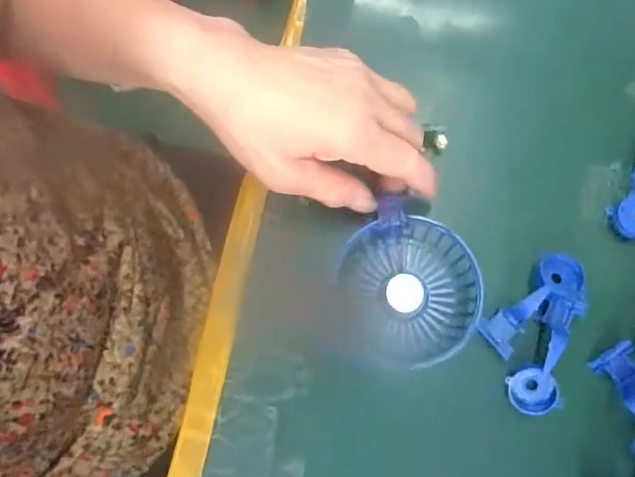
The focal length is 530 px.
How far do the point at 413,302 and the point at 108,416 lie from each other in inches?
8.72

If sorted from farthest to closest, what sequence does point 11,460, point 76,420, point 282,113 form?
point 76,420 > point 11,460 > point 282,113

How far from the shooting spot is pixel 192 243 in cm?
46.1

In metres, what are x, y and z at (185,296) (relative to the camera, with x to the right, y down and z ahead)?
(-0.108, 0.047, 0.452)

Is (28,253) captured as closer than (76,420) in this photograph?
Yes

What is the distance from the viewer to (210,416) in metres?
0.341

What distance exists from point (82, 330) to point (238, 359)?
100 mm

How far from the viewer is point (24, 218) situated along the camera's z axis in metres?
0.294

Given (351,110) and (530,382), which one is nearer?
(351,110)

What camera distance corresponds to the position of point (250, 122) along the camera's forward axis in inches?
10.89

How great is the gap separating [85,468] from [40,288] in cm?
14.6

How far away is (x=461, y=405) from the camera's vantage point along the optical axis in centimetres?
38.2

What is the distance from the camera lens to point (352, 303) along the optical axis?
1.153ft

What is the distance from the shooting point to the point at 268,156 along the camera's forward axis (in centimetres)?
28.6

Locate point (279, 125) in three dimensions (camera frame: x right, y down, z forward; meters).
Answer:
(-0.019, -0.059, 0.275)

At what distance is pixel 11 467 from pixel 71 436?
6.3cm

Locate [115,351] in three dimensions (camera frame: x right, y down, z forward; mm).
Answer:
(-139, 78, 384)

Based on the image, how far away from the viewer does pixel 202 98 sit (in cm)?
27.8

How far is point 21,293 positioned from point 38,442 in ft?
0.285

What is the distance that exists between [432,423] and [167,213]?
0.271 metres

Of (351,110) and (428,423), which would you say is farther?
(428,423)

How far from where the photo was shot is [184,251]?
45.3 cm

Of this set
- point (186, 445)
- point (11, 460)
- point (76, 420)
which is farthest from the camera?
point (76, 420)
